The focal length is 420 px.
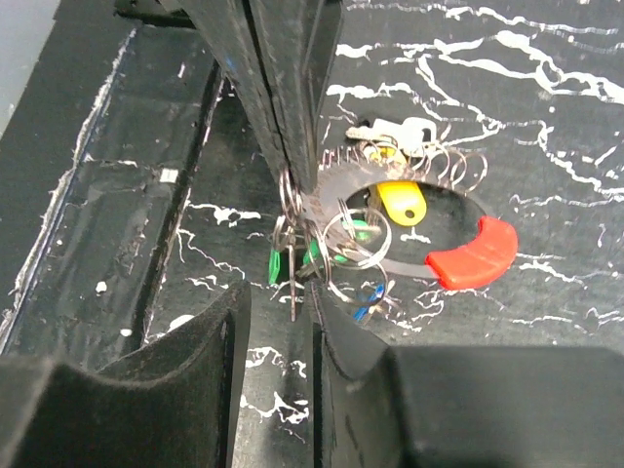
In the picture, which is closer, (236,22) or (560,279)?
(236,22)

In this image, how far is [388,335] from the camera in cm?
21.6

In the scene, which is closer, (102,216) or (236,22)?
(236,22)

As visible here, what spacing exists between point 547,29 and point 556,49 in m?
0.02

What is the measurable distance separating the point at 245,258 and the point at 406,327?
9.2 centimetres

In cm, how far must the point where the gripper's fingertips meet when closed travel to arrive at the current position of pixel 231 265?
8.6

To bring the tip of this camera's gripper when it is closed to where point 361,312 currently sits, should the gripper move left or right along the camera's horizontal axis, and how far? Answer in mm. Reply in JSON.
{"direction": "right", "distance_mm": 38}

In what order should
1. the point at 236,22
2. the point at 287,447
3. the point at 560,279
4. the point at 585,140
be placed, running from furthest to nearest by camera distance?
1. the point at 585,140
2. the point at 560,279
3. the point at 287,447
4. the point at 236,22

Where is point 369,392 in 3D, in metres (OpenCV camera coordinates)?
(0.006, 0.017, 0.044)

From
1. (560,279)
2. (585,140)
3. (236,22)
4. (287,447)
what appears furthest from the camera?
(585,140)

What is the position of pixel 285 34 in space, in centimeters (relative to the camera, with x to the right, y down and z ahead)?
(-0.8, -5.6, 11.9)

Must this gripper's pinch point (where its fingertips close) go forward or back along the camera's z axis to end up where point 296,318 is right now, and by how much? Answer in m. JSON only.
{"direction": "forward", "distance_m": 0.070}

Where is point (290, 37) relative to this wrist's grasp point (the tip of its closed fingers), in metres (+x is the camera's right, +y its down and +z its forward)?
(0.007, -0.075, -0.029)

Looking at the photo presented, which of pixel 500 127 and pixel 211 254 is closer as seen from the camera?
pixel 211 254

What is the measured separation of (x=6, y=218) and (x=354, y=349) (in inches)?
9.60

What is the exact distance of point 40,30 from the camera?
0.951ft

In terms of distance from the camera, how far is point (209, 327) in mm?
96

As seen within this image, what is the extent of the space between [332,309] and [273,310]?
116 mm

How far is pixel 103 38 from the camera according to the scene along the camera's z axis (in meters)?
0.29

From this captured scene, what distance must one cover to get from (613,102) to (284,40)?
0.809ft

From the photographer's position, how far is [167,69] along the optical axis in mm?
279

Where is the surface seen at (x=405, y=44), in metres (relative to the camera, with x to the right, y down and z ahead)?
(0.062, -0.127, 0.285)

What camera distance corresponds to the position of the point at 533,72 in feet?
0.91

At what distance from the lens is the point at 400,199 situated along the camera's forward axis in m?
0.24

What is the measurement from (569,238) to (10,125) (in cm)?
34.2

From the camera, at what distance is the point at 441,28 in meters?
0.29

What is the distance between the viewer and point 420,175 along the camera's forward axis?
0.24 m
